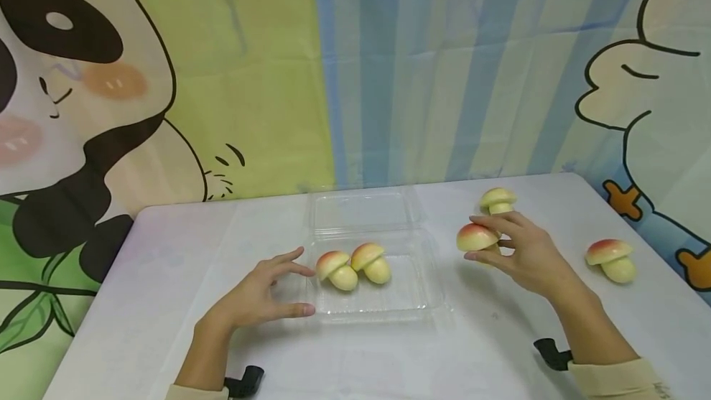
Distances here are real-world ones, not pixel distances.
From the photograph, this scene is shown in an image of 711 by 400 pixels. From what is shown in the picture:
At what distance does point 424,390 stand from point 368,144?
46.3 centimetres

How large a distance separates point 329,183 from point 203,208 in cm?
28.7

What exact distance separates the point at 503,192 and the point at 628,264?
22.7 cm

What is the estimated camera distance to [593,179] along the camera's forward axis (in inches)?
31.06

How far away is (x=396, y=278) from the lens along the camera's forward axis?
591 millimetres

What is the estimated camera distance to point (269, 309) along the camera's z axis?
17.67 inches

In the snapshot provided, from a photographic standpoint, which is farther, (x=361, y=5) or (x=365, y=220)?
(x=365, y=220)

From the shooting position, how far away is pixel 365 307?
0.55 m

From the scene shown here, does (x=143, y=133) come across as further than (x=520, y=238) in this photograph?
Yes

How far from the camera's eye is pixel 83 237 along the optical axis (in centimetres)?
55.0

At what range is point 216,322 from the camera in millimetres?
419

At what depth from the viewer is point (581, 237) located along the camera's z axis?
25.44 inches

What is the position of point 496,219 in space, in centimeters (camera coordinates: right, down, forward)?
(20.4, 3.2, 50.4)

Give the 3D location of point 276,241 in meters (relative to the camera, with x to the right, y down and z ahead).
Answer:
(-0.154, 0.089, 0.643)

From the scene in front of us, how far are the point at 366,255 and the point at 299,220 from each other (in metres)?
0.19

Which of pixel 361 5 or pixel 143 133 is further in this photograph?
pixel 143 133

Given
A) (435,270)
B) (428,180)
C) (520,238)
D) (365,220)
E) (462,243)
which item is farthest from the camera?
(428,180)

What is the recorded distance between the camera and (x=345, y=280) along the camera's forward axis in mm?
562

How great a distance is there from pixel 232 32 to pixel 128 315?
0.53 m

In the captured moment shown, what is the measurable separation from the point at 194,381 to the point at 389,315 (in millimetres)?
290

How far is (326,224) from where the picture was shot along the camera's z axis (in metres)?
0.67

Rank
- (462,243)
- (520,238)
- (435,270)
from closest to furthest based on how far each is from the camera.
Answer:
1. (520,238)
2. (462,243)
3. (435,270)

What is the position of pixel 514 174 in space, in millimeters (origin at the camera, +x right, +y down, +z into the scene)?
(361, -66, 794)
